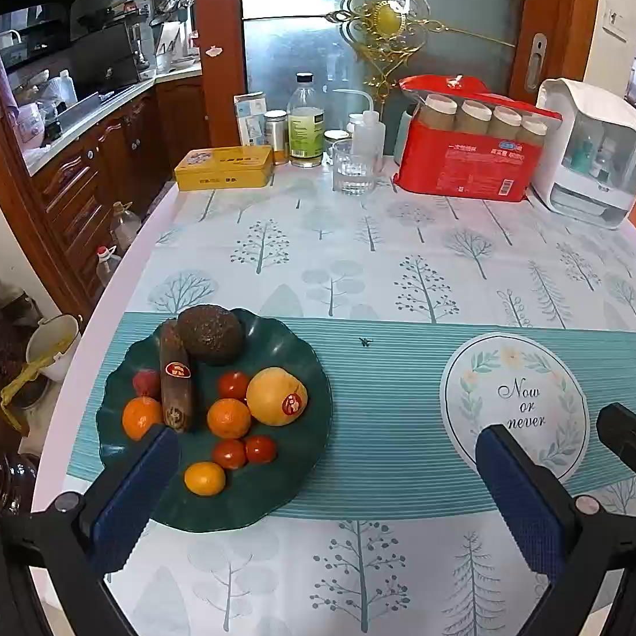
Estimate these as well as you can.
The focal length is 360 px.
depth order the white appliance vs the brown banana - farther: white appliance
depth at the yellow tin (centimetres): 60
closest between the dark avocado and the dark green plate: dark green plate
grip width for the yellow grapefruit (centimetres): 5
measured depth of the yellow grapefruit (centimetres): 30
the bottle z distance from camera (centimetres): 60
